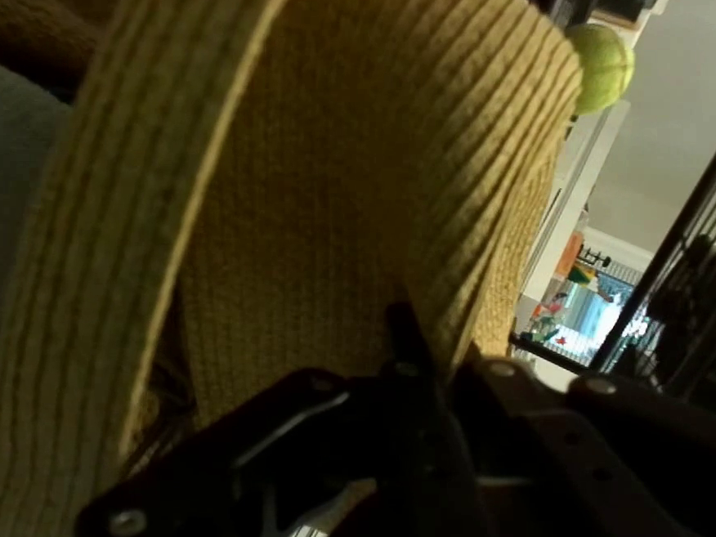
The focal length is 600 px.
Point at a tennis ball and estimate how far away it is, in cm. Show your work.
Position in the image: (601, 65)
Opposite edges: (598, 23), (605, 109)
Apparent size = sqrt((605 - 598)^2 + (109 - 23)^2) = 86 px
True size: about 5.9 cm
Distance = focal length * true size / apparent size = 600 * 5.9 / 86 = 41.2 cm
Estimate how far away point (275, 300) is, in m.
0.165
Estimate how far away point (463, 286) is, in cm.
12.7
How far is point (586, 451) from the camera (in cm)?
9.4
